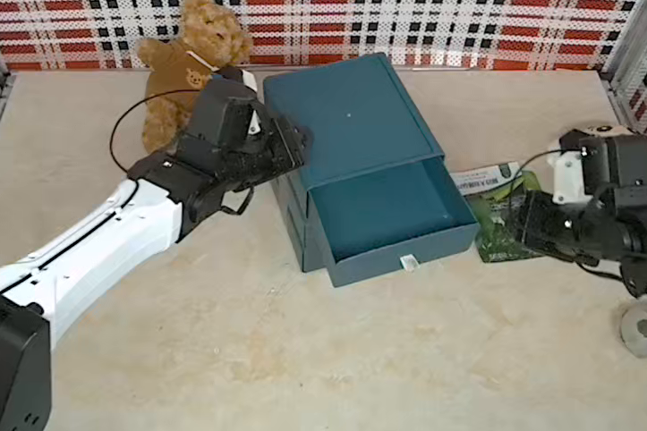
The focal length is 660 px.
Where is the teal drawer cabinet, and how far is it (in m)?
(375, 185), 0.811 m
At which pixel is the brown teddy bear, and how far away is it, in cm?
(211, 37), 111.7 cm
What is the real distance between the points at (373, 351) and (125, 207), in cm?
48.1
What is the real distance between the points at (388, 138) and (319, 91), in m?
0.124
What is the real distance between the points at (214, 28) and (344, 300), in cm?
50.6
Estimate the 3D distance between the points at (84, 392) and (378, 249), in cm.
44.2
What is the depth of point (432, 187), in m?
0.882
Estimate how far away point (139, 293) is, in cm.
96.2
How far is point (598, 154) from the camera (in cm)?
64.6
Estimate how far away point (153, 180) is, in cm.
62.6
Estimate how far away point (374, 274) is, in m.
0.806
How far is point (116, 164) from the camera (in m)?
0.641
